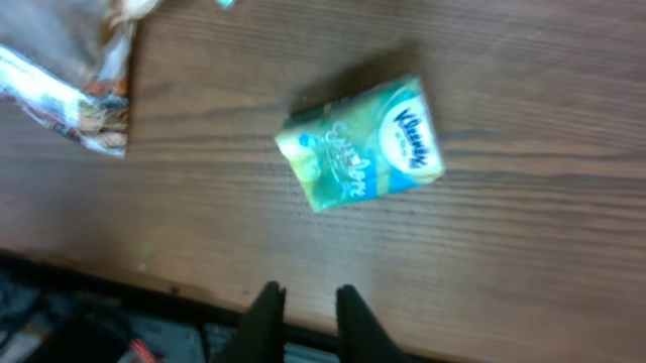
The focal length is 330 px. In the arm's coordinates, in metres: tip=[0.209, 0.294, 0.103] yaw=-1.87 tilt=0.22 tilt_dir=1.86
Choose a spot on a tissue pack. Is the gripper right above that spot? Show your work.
Tissue pack: pixel (360, 156)
Spot straight below the gripper: (350, 167)
Offset right in the picture ≈ 0.005 m
Offset up in the picture ≈ 0.007 m
Picture right, in the arm's axes = (cos(yaw), sin(yaw)) = (cos(-1.87), sin(-1.87)) = (-0.295, -0.956)
Picture up, in the arm's axes = (-sin(yaw), cos(yaw)) = (0.956, -0.295)
Move = offset right * picture right + offset up * picture up = 0.005 * (-0.295, -0.956) + 0.007 * (0.956, -0.295) = (0.005, -0.007) m
New position = tip + move = (0.209, 0.294) + (0.005, -0.007) = (0.214, 0.287) m
Distance to move = sqrt(0.005^2 + (-0.007)^2) = 0.009 m
Lined up (within 0.02 m)? 0.009 < 0.02, so yes
